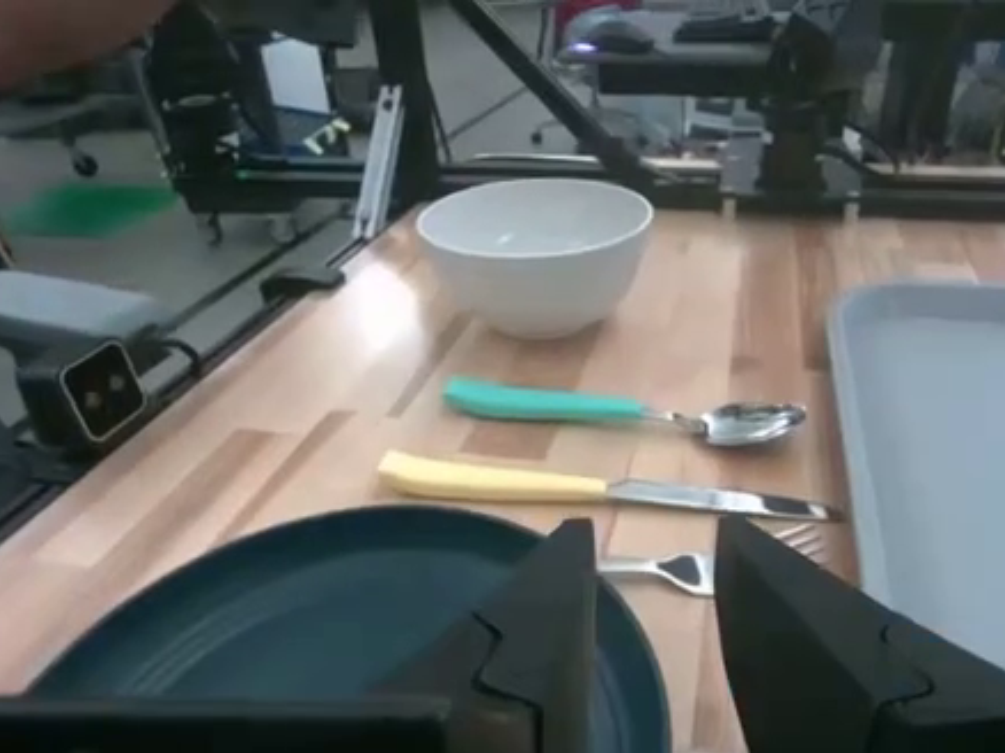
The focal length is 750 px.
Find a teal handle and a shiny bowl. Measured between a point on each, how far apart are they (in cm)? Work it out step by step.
Teal handle: at (485, 400), depth: about 41.4 cm
Shiny bowl: at (551, 219), depth: about 53.9 cm
Gap in the image plane: about 13.7 cm
Depth gap = 53.9 - 41.4 = 12.5 cm
Total distance = sqrt(gap in the image plane^2 + depth gap^2) = sqrt(13.7^2 + 12.5^2) = 18.5 cm
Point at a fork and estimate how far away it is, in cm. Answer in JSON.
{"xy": [684, 570], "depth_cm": 31.2}
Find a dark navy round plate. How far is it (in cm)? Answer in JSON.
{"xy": [287, 620], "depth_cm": 27.7}
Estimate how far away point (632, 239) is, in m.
0.440
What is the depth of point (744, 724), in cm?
9.2
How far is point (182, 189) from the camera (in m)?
0.818
